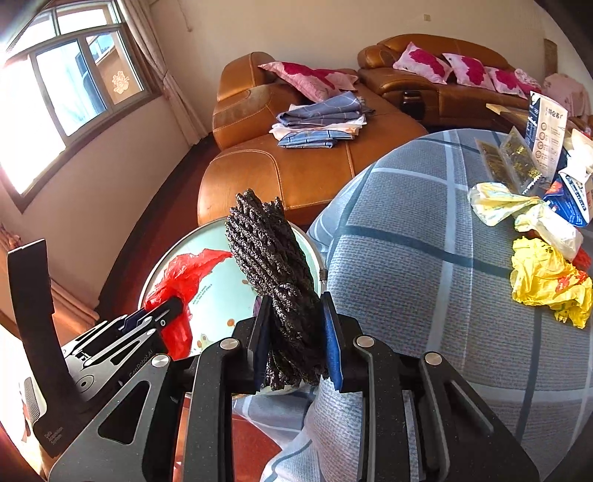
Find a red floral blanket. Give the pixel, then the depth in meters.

This image doesn't seem to have a red floral blanket in it.

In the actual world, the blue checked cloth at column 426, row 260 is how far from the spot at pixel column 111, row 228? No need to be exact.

roughly 1.74m

